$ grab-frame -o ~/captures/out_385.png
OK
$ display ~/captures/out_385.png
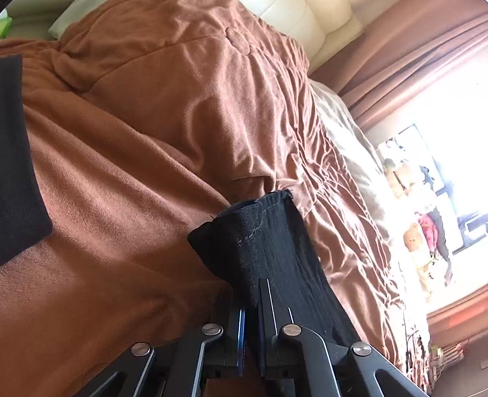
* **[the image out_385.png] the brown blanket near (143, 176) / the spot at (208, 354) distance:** 8 inches
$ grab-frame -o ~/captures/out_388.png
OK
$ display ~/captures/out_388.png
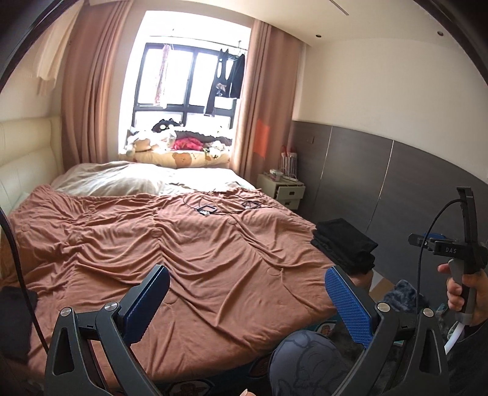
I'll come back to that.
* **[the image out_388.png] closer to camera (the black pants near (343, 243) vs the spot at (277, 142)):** The black pants near (343, 243)
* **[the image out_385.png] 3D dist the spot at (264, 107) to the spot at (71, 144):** 10 inches
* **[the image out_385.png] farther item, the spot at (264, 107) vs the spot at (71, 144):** The spot at (264, 107)
